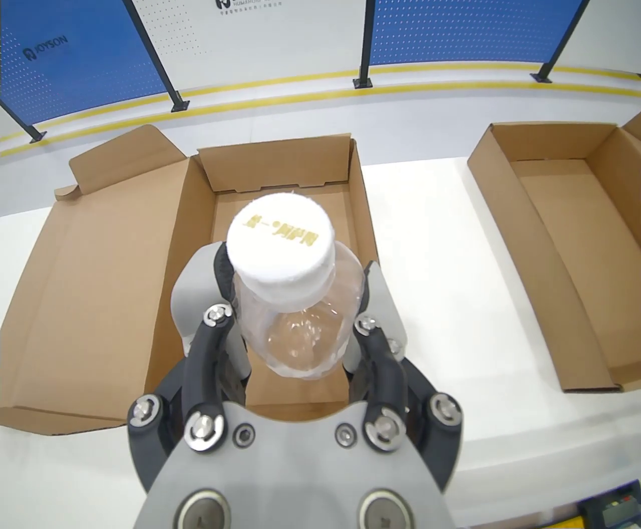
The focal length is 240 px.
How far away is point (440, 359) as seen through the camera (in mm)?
250

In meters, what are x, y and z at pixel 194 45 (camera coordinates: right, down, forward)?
(-0.764, -1.572, 1.586)

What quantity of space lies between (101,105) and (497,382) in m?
2.979

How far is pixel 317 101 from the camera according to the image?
1787mm

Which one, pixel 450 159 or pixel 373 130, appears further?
pixel 373 130

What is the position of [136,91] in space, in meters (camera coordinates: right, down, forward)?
(-1.359, -1.442, 1.848)

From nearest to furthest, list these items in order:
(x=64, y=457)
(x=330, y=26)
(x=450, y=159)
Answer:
(x=64, y=457), (x=450, y=159), (x=330, y=26)

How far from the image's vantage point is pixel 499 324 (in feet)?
0.849

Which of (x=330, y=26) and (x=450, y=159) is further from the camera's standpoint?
(x=330, y=26)

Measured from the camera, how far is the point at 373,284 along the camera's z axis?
112 mm

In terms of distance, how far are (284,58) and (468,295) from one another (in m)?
2.162

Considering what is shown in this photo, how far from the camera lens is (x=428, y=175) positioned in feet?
1.151

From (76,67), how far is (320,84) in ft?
6.160

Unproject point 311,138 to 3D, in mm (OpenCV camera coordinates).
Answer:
(10, -163, 298)

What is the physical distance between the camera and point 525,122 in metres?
0.294

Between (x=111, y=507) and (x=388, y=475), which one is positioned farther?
(x=111, y=507)

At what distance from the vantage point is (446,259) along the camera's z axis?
29.6 cm

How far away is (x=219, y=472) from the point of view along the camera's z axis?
0.052m

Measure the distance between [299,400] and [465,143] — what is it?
1879mm

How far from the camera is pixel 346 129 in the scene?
5.304 ft

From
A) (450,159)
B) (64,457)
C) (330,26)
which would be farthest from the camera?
(330,26)

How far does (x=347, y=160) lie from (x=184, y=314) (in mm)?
295

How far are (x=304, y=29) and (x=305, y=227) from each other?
7.101ft
